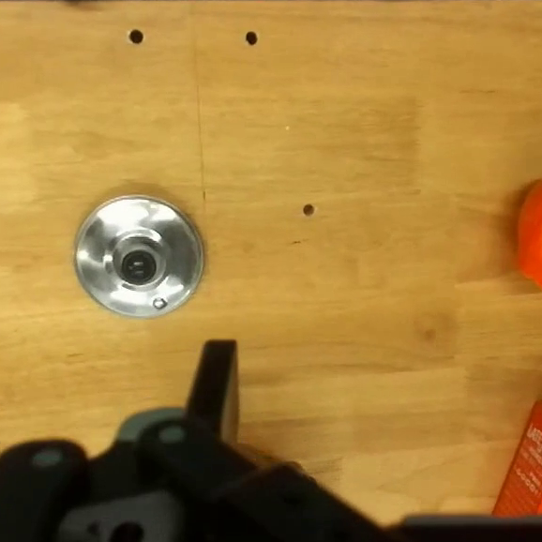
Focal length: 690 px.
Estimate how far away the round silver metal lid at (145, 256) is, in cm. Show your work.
True size ~ 9.2 cm
Opposite edges: (75, 256), (203, 256)
Size in the image = 203 - 75 = 128 px
Depth = focal length * true size / size in the image = 690 * 9.2 / 128 = 49.6 cm
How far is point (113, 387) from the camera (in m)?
0.552
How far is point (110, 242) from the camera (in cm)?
50.2
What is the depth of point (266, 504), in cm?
8.9
